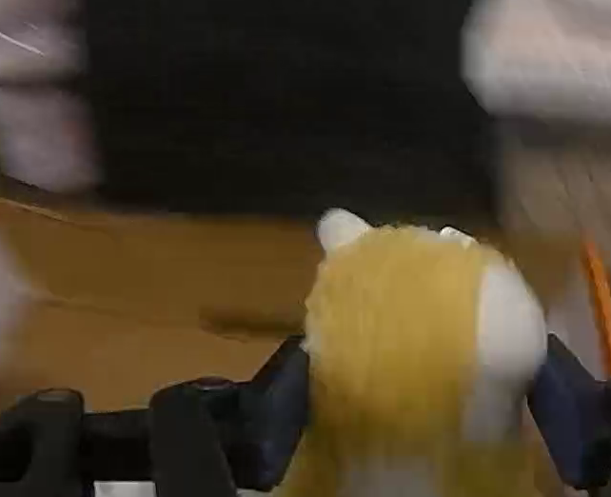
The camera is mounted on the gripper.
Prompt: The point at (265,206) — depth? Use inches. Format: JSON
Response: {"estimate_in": 17}

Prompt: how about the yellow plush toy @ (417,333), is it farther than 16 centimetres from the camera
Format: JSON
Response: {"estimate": false}

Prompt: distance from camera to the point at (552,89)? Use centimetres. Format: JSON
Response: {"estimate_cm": 28}

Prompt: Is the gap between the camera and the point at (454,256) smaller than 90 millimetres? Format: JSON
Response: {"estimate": false}

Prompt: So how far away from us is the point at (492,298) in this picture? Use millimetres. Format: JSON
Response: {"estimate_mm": 120}

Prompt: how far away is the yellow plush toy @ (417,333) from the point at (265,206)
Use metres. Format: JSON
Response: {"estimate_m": 0.31}

